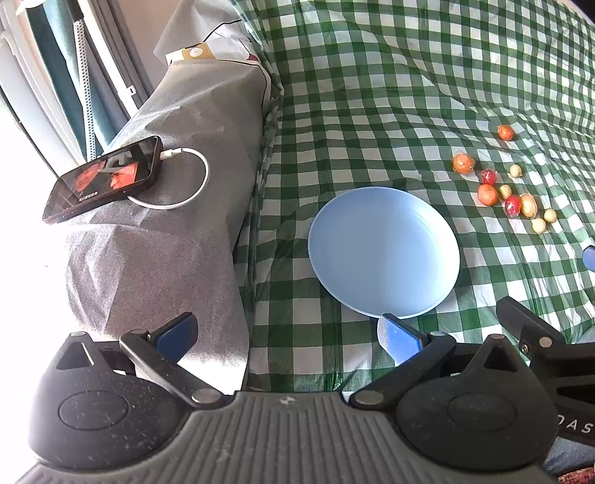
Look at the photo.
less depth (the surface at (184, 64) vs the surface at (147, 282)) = surface at (147, 282)
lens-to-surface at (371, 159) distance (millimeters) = 452
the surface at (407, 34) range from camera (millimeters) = 452
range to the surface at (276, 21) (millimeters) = 465
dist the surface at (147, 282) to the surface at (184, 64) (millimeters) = 408
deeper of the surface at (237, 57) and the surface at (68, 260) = surface at (237, 57)
